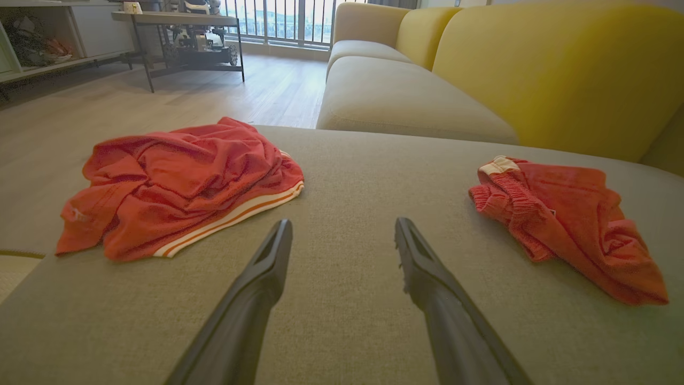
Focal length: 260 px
### I'd like the distance from the camera to the smaller garment. [centimeters] Number only.
22.0

### What's the camera depth reading for the larger garment near (176, 181)? [centimeters] Number only.
24.0

### From this vantage point, how far off is the side table? [centimeters] Number only.
151.4

